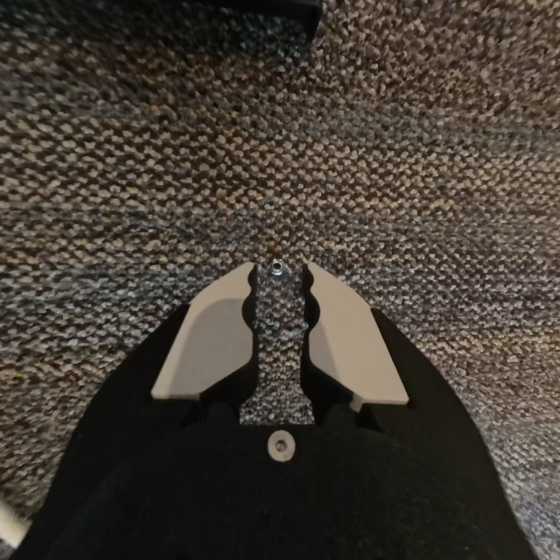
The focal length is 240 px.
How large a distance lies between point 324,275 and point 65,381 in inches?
6.88

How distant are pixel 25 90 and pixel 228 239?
0.128 meters

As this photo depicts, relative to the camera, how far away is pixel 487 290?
0.188 m

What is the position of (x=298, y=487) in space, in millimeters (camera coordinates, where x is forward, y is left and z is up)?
(43, -3, -38)

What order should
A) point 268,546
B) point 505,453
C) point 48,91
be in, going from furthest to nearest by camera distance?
point 505,453 > point 48,91 > point 268,546

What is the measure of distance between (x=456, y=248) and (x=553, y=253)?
0.292 ft

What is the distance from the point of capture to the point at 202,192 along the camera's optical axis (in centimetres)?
14.6

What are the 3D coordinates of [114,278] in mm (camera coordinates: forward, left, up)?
(145, 102, 2)

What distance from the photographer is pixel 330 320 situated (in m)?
0.085

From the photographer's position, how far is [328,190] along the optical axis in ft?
0.516

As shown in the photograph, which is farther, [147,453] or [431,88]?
[431,88]

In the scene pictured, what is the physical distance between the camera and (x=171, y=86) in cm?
13.4

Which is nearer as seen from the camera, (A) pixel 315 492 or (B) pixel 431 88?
(A) pixel 315 492

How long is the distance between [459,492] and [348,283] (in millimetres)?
133

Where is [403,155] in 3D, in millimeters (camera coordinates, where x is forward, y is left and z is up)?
(161, -84, 85)

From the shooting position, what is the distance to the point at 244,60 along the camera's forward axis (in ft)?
0.451

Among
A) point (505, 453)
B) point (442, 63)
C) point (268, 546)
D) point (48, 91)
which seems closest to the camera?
point (268, 546)

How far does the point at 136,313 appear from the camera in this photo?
15.1cm

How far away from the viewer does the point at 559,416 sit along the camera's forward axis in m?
0.222

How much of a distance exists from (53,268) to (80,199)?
0.044 m

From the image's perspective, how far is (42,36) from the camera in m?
0.122

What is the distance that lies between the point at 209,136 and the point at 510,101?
0.687 feet

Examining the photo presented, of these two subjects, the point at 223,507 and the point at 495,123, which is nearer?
the point at 223,507
